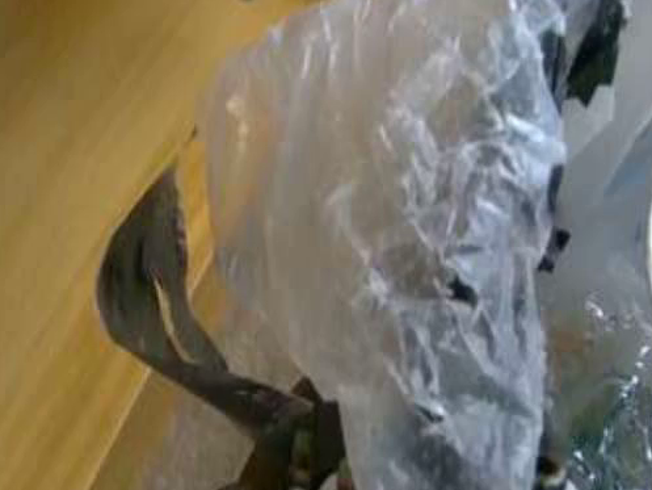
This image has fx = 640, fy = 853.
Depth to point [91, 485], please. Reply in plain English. From the lens, point [91, 485] is about 0.331 metres away.
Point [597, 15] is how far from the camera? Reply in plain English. The z-distance from the camera to point [597, 15] is 0.126 metres.
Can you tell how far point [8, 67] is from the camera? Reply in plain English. In this image, the depth of point [8, 67] is roughly 0.431 metres.
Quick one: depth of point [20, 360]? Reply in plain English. Looking through the camera, point [20, 360] is about 0.349 metres away.
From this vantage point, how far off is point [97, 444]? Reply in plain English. The picture puts point [97, 444] at a depth of 0.339 metres.
